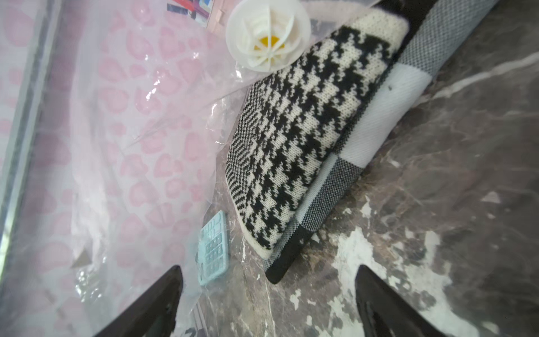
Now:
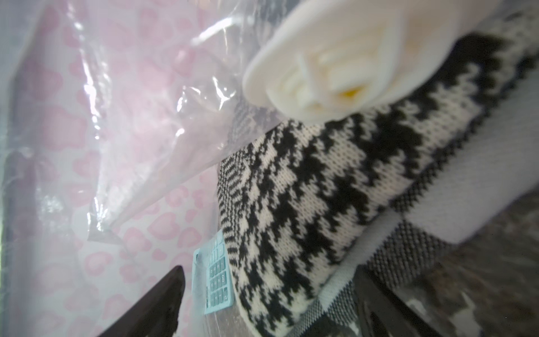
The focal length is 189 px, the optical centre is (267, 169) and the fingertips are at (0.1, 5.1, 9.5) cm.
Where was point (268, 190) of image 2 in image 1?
[269, 149]
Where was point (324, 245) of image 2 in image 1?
[300, 173]
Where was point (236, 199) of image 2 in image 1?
[245, 165]
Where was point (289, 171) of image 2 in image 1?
[283, 136]
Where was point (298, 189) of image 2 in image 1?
[287, 144]
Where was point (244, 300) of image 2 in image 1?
[250, 224]
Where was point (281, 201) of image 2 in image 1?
[277, 153]
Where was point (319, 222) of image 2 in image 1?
[298, 161]
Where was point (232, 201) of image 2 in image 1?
[241, 167]
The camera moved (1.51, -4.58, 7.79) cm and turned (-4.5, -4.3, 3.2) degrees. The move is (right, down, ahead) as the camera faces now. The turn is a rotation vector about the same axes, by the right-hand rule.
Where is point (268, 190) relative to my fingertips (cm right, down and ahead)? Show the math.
Match in image 1: (269, 149)
Lens distortion: small, but non-square pixels can throw off triangulation
Depth by eye ≈ 11.3 cm
Right of the camera = (x - centre x) · depth / focal length = (268 - 267) · 11.3 / 189 = 0.1 cm
Down from the camera = (y - centre y) · depth / focal length = (190 - 169) · 11.3 / 189 = 1.3 cm
Offset = (right, down, depth) - fingertips = (0.1, 1.3, 11.3) - (0.1, 5.1, 9.5) = (0.0, -3.8, 1.8) cm
Between the fingers? no
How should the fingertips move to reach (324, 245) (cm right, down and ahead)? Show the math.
Match in image 1: (300, 173)
Lens distortion: small
Corrected for the turn = (300, 173) rotated by (4.5, 4.3, -3.2) degrees = (315, 156)
Shift in y = 156 - 245 = -89 px
Pixels from centre = 156 - 169 = -13 px
Depth = (focal length · move down - pixels from centre · move ahead) / shift = (189 · (-4.58) - (-13) · 7.79) / (-89) = (-865.62 - (-101.27)) / (-89) = -764.35 / (-89) = 8.6 cm
Right of the camera ≈ 2.6 cm
Down from the camera ≈ 3.2 cm
Offset = (right, down, depth) - fingertips = (2.6, 3.2, 8.6) - (0.1, 5.1, 9.5) = (2.5, -1.9, -0.9) cm
Between the fingers? no
